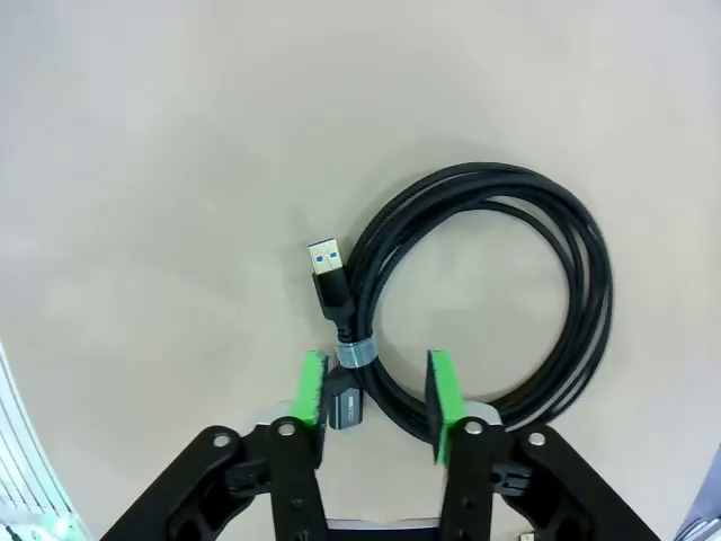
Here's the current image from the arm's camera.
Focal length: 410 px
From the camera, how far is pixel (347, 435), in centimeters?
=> 21.3 cm.
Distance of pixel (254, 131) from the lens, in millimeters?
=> 171 mm.
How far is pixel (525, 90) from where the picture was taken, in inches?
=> 7.1 in.
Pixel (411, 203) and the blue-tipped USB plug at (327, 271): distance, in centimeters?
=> 4.7 cm.
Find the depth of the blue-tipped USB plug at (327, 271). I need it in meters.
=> 0.172 m.
